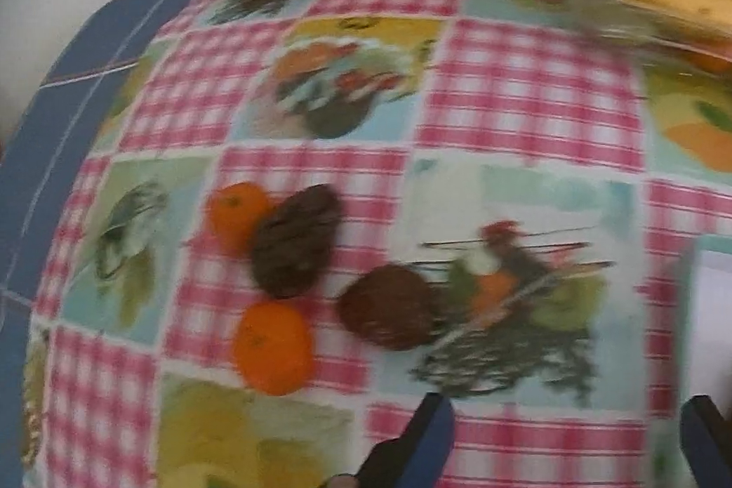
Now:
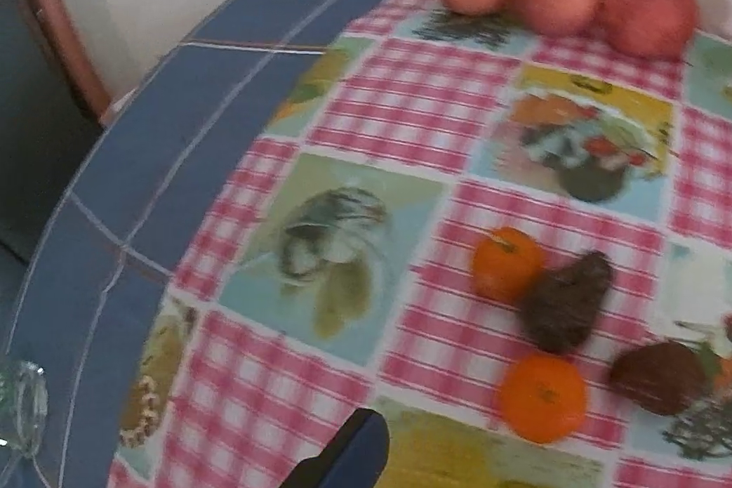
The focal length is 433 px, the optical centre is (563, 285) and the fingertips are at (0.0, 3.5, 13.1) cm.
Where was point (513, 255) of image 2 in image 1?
[238, 208]
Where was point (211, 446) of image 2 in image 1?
[72, 450]
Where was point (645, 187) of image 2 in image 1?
[391, 109]
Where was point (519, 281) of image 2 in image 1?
[245, 232]
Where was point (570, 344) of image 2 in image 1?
[289, 286]
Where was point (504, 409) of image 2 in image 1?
[243, 363]
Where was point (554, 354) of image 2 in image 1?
[280, 299]
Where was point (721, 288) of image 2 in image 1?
[476, 196]
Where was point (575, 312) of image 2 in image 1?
[284, 251]
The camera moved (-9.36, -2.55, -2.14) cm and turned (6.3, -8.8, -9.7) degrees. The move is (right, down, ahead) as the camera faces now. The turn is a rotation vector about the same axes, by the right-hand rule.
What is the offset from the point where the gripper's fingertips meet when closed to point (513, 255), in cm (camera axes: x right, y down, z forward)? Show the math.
Same point in image 1: (238, 208)
Lens distortion: too large to triangulate
Depth: about 19.9 cm
Right of the camera = (x - centre x) * depth / focal length = (513 - 563) * 19.9 / 433 = -2.3 cm
Down from the camera = (y - centre y) * depth / focal length = (255 - 285) * 19.9 / 433 = -1.4 cm
Offset = (right, down, depth) - fingertips = (-2.3, -1.4, 19.9) - (0.0, 3.5, 13.1) = (-2.3, -4.9, 6.8) cm
Would the fingertips close on that exact spot? no
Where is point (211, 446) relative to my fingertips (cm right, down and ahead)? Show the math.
Same point in image 1: (72, 450)
Lens distortion: too large to triangulate
Depth: about 16.3 cm
Right of the camera: about -19.0 cm
Down from the camera: about 8.7 cm
Offset = (right, down, depth) - fingertips = (-19.0, 8.7, 16.3) - (0.0, 3.5, 13.1) = (-19.0, 5.2, 3.2) cm
Would the fingertips close on that exact spot? no
